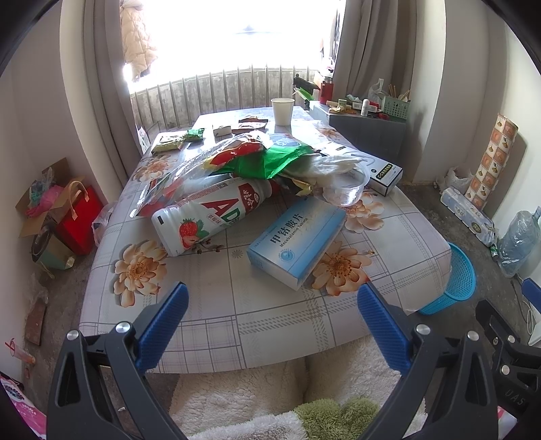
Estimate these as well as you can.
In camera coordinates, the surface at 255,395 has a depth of 17.3 centimetres.
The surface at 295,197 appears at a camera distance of 35.5 centimetres.
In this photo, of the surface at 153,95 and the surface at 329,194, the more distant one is the surface at 153,95.
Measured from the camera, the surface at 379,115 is 98.6 centimetres away.
